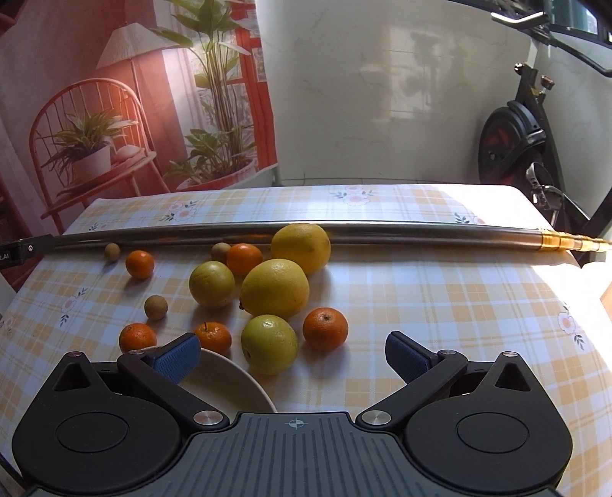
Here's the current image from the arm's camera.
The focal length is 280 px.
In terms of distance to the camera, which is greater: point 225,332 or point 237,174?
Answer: point 237,174
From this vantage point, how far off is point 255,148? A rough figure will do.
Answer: about 109 centimetres
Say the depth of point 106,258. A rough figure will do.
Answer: about 37 centimetres
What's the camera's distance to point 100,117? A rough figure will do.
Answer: about 65 centimetres
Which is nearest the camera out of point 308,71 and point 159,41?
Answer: point 159,41
